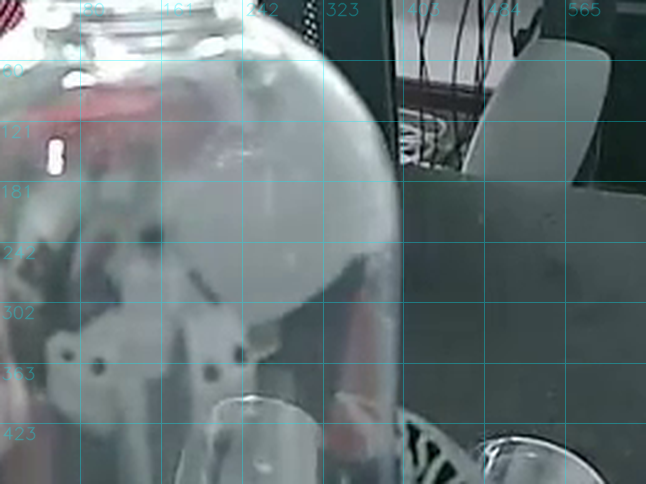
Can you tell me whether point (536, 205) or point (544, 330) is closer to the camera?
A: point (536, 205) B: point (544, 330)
B
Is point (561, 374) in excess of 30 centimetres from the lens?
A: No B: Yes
B
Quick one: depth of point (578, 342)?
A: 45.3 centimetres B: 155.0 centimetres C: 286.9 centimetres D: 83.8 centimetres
A
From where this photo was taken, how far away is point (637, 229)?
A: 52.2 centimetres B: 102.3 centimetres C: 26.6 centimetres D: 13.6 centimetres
A
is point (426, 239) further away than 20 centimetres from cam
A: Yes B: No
A
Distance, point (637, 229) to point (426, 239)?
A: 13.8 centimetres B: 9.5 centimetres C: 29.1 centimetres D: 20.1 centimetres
B
